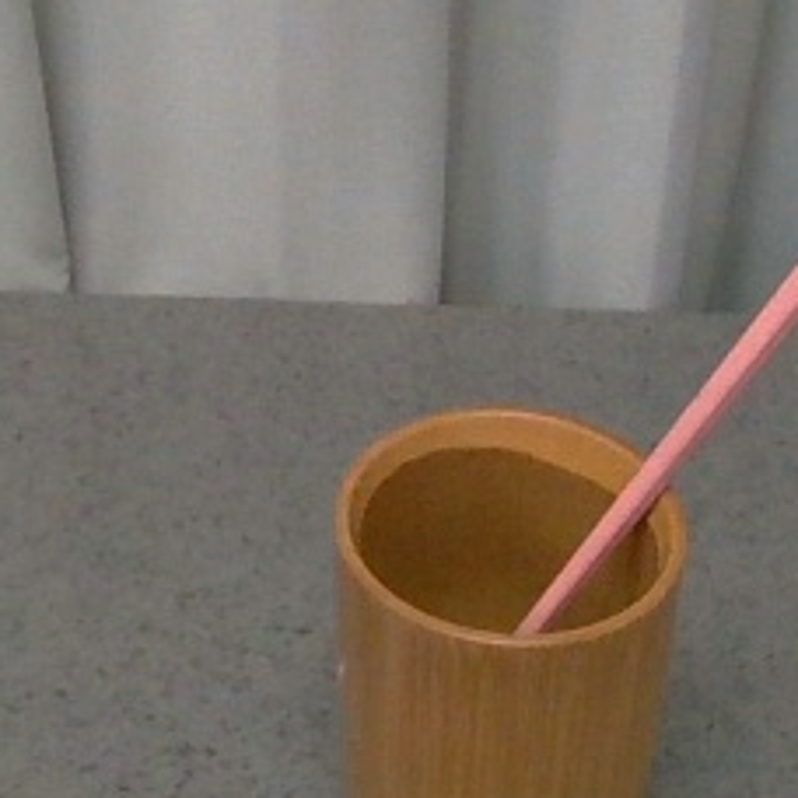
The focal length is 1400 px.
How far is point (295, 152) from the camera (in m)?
0.60
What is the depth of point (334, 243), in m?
0.63
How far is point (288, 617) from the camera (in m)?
0.47
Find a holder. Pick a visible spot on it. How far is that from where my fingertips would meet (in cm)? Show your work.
Where the fingertips would meet: at (442, 554), depth: about 10.0 cm
Holder: at (502, 698), depth: about 30.3 cm
Forward = object depth - fingertip depth = 30.3 - 10.0 = 20.3 cm
Right of the fingertips: about 2.9 cm
Down from the fingertips: about 7.7 cm
Distance = sqrt(forward^2 + right^2 + down^2) = sqrt(20.3^2 + 2.9^2 + 7.7^2) = 21.9 cm
